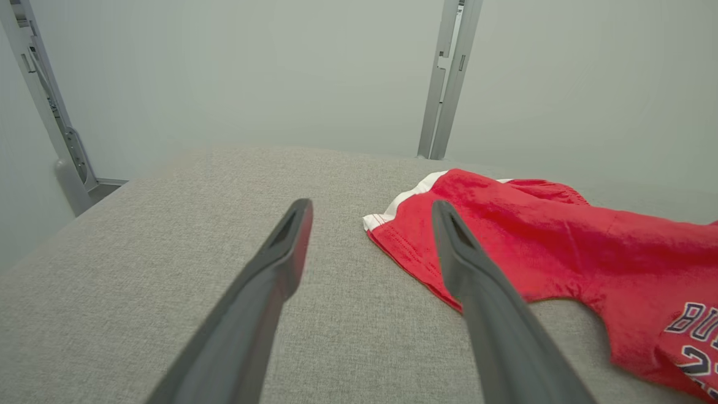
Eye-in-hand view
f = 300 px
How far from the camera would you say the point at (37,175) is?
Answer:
59.0 centimeters
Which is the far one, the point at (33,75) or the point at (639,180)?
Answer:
the point at (639,180)
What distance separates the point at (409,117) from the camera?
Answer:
76.3 centimeters
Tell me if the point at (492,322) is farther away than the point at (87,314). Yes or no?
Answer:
no
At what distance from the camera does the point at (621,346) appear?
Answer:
19.6 centimeters
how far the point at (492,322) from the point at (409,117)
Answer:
74.4 centimeters
